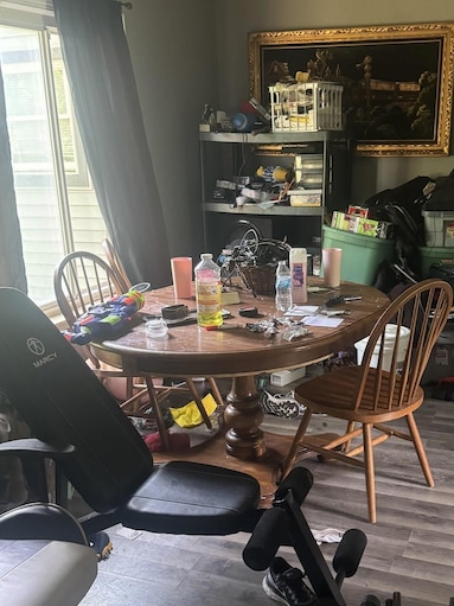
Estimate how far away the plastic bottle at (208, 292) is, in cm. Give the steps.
Edges: (207, 253), (210, 330)
Real size: about 27.6 cm
Size in the image = sqrt((210 - 207)^2 + (330 - 253)^2) = 77 px
Focal length: about 700 px
Depth = focal length * real size / size in the image = 700 * 27.6 / 77 = 250.9 cm
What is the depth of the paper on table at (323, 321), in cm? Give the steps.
Edges: (303, 319), (341, 324)
Real size: about 14.0 cm
Size in the image = sqrt((341 - 303)^2 + (324 - 319)^2) = 38 px
Depth = focal length * real size / size in the image = 700 * 14.0 / 38 = 257.9 cm
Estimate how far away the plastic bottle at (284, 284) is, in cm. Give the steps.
Edges: (283, 261), (283, 313)
Real size: about 20.5 cm
Size in the image = 313 - 261 = 52 px
Depth = focal length * real size / size in the image = 700 * 20.5 / 52 = 276.0 cm
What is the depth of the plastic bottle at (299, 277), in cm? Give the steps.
Edges: (298, 248), (298, 305)
Real size: about 23.6 cm
Size in the image = 305 - 248 = 57 px
Depth = focal length * real size / size in the image = 700 * 23.6 / 57 = 289.8 cm
